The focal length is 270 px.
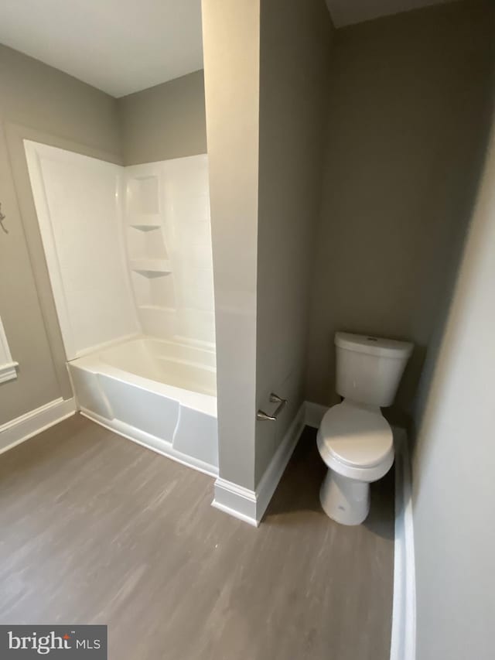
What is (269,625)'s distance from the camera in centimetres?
97

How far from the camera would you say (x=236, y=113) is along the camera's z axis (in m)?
0.82

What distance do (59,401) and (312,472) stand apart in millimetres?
1886

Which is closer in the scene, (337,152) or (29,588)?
(29,588)

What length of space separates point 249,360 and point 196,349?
1.31 metres

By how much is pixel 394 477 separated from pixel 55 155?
295 centimetres

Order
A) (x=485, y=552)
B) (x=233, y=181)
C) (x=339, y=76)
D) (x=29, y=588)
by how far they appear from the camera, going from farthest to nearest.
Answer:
(x=339, y=76)
(x=29, y=588)
(x=233, y=181)
(x=485, y=552)

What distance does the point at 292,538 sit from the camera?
125 cm

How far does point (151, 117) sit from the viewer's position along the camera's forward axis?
2.02m

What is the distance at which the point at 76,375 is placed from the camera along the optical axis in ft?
6.65

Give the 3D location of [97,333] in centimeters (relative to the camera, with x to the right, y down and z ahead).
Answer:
(-125, 3, 224)

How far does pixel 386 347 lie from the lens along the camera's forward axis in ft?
4.74

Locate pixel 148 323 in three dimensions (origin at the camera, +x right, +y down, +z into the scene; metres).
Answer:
(-0.94, -0.07, 2.55)

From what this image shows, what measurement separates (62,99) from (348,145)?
1.88m

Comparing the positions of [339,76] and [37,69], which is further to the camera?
[37,69]

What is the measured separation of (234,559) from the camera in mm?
1168

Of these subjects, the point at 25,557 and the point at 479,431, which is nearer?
the point at 479,431

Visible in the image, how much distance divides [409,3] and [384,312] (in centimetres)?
139

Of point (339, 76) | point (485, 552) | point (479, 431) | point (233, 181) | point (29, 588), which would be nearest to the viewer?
point (485, 552)

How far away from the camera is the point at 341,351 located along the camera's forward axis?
1.58m

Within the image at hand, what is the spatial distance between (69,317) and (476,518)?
7.84ft

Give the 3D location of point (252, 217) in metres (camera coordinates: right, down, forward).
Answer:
(0.02, -0.37, 0.89)

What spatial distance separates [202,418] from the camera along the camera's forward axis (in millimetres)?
1455
